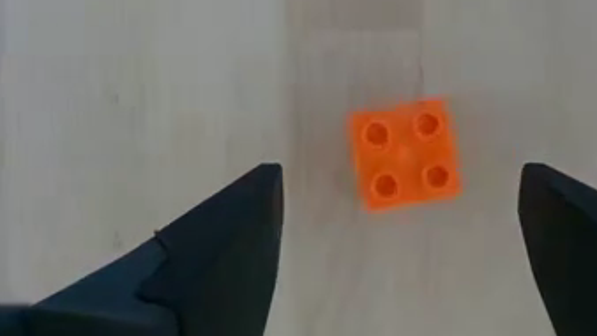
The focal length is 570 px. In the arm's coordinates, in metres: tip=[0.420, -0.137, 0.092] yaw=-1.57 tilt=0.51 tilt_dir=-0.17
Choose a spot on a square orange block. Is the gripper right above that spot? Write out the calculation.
Square orange block: pixel (405, 154)
Where the gripper would land: (356, 192)
Offset right in the image ≈ 0.015 m
Offset up in the image ≈ 0.012 m
Image right, in the arm's axes = (cos(yaw), sin(yaw)) = (cos(-1.57), sin(-1.57)) = (0.001, -1.000)
Image up, in the arm's axes = (-sin(yaw), cos(yaw)) = (1.000, 0.001)
Move = offset right · image right + offset up · image up = 0.015 · (0.001, -1.000) + 0.012 · (1.000, 0.001) = (0.012, -0.015) m
New position = tip + move = (0.420, -0.137) + (0.012, -0.015) = (0.432, -0.152) m
Length of the move = √(0.012² + (-0.015)²) = 0.019 m
Lined up (within 0.02 m)? 0.019 < 0.02, so yes
